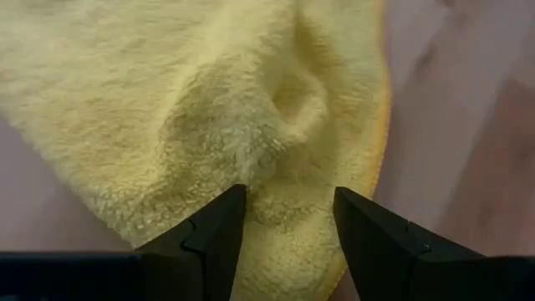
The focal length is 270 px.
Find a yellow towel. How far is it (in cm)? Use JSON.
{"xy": [177, 99], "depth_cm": 10.9}
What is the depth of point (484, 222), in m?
0.122
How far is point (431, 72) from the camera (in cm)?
14.2
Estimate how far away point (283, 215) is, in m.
0.107
